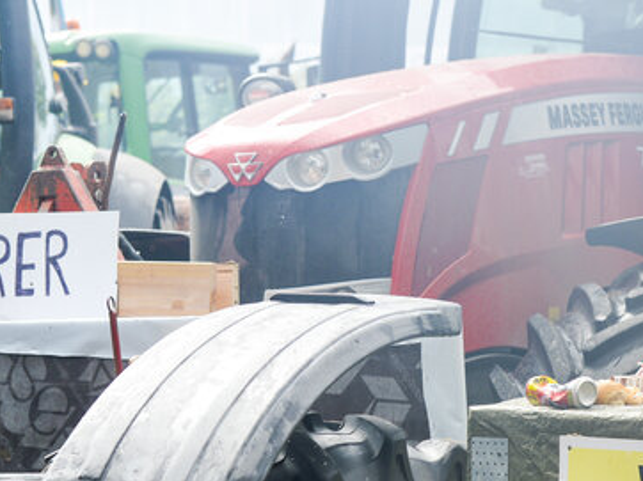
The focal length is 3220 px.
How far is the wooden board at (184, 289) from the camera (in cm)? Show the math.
Endpoints: (117, 289), (239, 289)
Physical span ≈ 33.0 cm
Span in the image = 239 - 117 = 122 px
Depth = focal length · physical span / span in the image = 3220 · 33.0 / 122 = 871.0 cm
